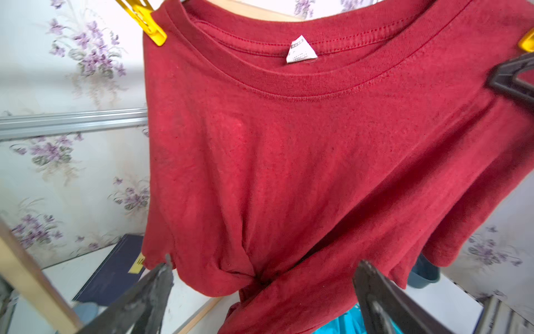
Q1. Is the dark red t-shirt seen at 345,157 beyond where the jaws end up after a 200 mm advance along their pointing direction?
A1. No

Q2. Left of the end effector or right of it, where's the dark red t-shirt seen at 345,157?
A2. Hmm, right.

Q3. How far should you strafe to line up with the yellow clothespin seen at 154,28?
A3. 99 mm left, roughly.

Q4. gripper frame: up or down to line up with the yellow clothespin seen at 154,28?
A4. You'd move up.

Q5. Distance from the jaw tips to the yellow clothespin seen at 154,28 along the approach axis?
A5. Still 141 mm.

